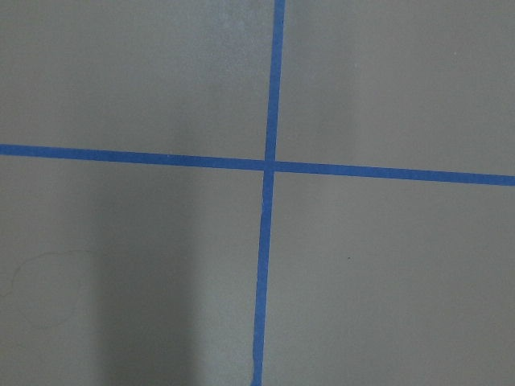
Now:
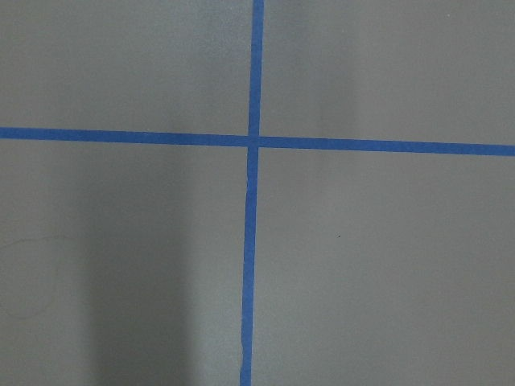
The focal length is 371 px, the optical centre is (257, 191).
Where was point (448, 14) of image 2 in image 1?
[453, 53]
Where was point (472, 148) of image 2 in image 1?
[474, 177]
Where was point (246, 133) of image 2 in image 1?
[263, 158]
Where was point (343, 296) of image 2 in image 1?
[350, 315]
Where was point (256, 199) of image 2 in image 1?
[270, 221]
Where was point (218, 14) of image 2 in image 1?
[240, 46]
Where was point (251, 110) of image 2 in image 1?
[268, 136]
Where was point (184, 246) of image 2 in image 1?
[201, 263]
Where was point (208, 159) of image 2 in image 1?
[226, 181]
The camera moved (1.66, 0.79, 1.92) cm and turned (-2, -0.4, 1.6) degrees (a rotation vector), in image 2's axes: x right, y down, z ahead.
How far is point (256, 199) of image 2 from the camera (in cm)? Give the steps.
Match in image 1: (270, 221)
Lens distortion: small
With the camera's turn undone = (270, 221) rotated by (2, 0.4, -1.6) degrees = (273, 208)
Disparity in x = 273 - 256 = 17 px
Pixels from centre = 273 - 257 = 16 px
Depth = (focal length × move right - pixels from centre × move ahead) / disparity = (371 × 1.66 - 16 × 1.92) / 17 = (615.86 - 30.72) / 17 = 585.14 / 17 = 34.4 cm
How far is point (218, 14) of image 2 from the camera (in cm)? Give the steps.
Match in image 1: (240, 46)
Lens distortion: small
With the camera's turn undone = (240, 46) rotated by (2, 0.4, -1.6) degrees = (238, 31)
Disparity in x = 238 - 218 = 20 px
Pixels from centre = 238 - 257 = -19 px
Depth = (focal length × move right - pixels from centre × move ahead) / disparity = (371 × 1.66 - (-19) × 1.92) / 20 = (615.86 - (-36.48)) / 20 = 652.34 / 20 = 32.6 cm
